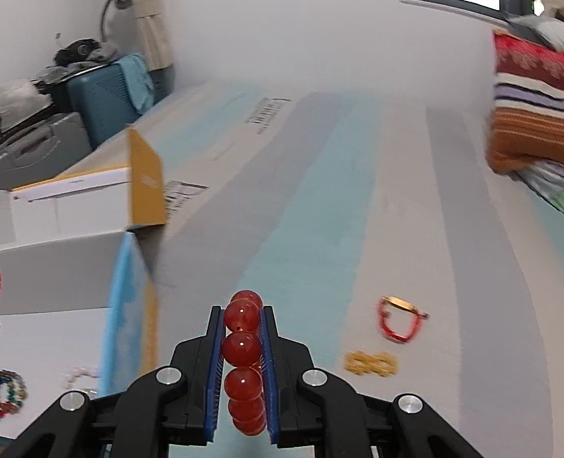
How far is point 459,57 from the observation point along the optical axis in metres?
0.872

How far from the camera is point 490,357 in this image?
29.4 cm

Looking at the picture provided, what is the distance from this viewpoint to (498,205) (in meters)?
0.575

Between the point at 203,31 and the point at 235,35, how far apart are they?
146 millimetres

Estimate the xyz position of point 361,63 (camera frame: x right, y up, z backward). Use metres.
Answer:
(0.307, 0.608, -1.013)

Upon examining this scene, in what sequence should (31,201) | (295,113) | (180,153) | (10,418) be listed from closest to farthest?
(10,418), (31,201), (180,153), (295,113)

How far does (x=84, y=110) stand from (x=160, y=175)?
69.5 centimetres

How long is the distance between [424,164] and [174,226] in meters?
0.595

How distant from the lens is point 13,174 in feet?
2.112

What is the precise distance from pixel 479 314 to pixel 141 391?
1.391ft

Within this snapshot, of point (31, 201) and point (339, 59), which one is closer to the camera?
point (31, 201)

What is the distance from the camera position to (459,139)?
81.9cm

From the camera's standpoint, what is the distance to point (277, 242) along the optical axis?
0.478 meters

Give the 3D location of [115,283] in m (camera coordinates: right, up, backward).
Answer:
(-0.146, -0.048, -0.244)

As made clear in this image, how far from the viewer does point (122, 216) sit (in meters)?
0.507

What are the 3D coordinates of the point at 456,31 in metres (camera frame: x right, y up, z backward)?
(0.652, 0.705, -0.821)

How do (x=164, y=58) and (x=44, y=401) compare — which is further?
(x=164, y=58)

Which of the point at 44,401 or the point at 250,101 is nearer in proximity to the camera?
the point at 44,401

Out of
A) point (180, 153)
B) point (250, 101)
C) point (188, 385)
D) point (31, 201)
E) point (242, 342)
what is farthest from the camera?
point (250, 101)

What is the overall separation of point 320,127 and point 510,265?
25.08 inches

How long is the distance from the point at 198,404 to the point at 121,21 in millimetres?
1539

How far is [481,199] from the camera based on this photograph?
0.595 m

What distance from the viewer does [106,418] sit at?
0.186ft
